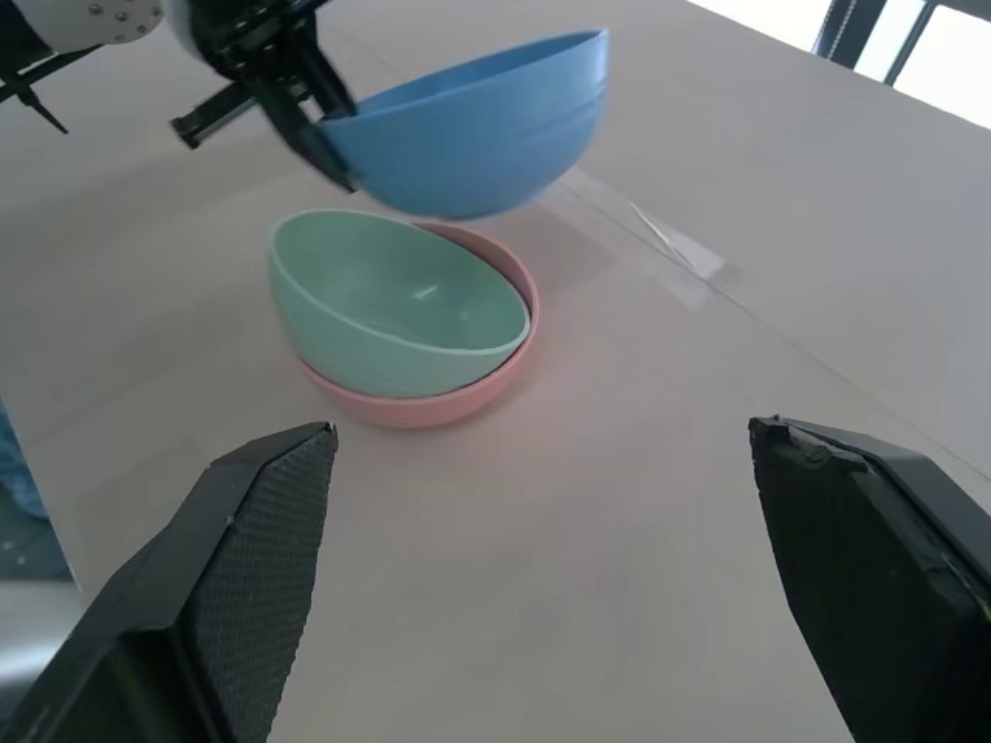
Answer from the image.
Wider than 3 inches? I mean the pale mint plastic green bowl at 390,308. True or false? True
